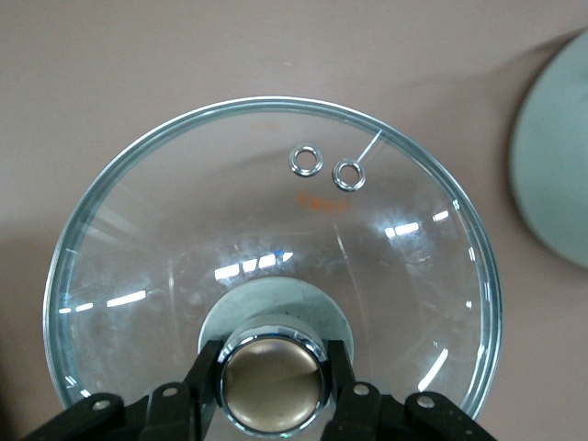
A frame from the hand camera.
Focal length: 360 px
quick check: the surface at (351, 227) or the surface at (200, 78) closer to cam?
The surface at (351, 227).
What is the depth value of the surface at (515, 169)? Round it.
13 in.
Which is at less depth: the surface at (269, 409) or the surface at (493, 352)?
The surface at (269, 409).
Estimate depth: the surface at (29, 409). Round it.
17 in.
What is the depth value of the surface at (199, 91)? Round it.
14 in.
